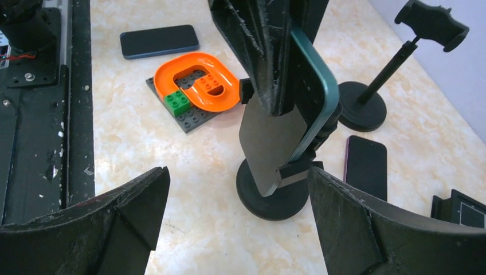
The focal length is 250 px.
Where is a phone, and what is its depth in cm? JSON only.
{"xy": [154, 42], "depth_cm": 48.4}
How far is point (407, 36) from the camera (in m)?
0.600
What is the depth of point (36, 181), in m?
0.337
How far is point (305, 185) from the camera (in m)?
0.377
